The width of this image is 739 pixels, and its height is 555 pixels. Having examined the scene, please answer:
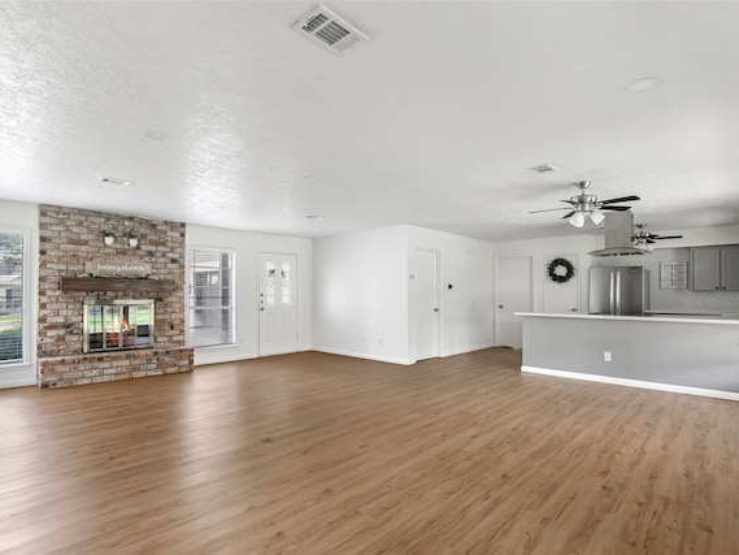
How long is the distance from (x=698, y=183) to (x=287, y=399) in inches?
209

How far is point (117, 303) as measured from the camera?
21.3ft

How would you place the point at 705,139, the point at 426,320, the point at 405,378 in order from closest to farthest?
1. the point at 705,139
2. the point at 405,378
3. the point at 426,320

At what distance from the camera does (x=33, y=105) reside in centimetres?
271

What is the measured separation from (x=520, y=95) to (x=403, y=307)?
17.3ft

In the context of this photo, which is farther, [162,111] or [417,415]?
[417,415]

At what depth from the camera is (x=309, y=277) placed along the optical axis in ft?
30.8

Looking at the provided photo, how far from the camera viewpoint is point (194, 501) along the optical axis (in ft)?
8.51

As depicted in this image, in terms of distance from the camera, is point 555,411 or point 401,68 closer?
point 401,68

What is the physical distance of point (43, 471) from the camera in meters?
3.01

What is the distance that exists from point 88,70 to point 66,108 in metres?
0.66

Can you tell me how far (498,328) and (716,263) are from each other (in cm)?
420

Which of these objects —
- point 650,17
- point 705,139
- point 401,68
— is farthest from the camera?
point 705,139

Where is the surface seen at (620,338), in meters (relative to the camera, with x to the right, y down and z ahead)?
(3.58, 0.87, 6.15)

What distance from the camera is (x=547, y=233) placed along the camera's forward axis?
28.8ft

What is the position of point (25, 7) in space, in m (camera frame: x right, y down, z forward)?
(-1.49, -1.17, 1.77)

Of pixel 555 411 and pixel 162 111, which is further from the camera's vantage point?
pixel 555 411

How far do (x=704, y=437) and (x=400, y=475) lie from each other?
296 centimetres

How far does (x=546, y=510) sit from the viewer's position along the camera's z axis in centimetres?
258

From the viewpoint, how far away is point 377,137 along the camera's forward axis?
11.0 ft

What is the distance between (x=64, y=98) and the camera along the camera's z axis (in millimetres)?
2606

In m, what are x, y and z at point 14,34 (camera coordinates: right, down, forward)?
(-1.70, -1.16, 1.96)

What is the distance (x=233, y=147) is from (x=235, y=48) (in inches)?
59.3
